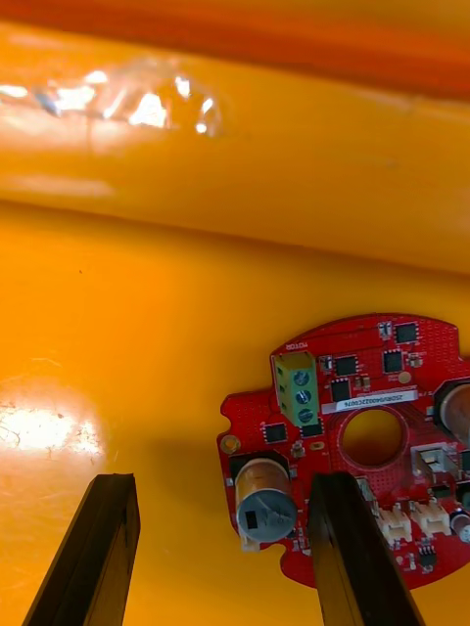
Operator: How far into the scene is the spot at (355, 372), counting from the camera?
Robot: 4.3in.
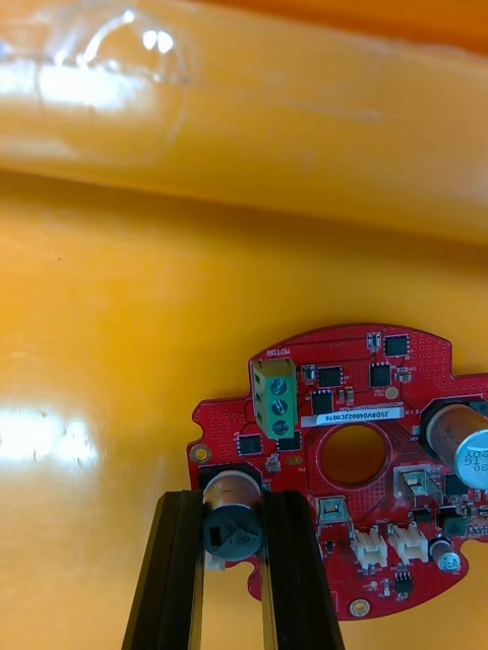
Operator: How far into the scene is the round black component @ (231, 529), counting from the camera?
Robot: 3.7in.
